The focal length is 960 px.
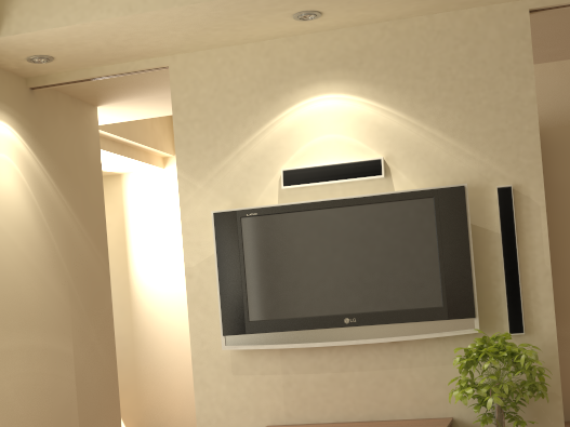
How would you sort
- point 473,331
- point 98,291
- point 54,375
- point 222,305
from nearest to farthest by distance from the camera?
1. point 473,331
2. point 222,305
3. point 54,375
4. point 98,291

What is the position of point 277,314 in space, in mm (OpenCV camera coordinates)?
(-40, 538, 5101)

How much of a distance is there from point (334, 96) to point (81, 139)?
1954 mm

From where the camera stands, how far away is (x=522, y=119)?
16.3ft

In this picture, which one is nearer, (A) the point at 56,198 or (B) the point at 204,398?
(B) the point at 204,398

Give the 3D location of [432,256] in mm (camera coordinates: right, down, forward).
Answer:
(752, 223, 4915)

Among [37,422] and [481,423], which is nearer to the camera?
[481,423]

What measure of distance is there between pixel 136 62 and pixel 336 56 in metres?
1.16

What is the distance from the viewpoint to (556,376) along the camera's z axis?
4823 millimetres

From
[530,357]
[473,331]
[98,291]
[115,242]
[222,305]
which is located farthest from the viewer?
[115,242]

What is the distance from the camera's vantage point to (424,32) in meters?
5.13

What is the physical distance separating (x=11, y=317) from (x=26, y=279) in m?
0.29

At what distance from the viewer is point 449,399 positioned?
4645 mm

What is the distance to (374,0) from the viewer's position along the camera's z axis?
4803 mm

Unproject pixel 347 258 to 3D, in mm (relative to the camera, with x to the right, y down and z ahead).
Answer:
(329, 239, 5027)

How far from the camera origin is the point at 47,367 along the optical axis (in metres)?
5.55

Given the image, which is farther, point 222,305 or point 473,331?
point 222,305

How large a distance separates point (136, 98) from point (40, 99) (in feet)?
2.62

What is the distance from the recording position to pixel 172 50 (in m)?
5.38

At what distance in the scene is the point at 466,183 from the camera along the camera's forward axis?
16.4 feet

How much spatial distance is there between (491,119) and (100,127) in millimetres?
3485

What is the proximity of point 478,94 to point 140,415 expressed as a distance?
5132 mm

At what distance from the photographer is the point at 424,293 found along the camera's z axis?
4908mm
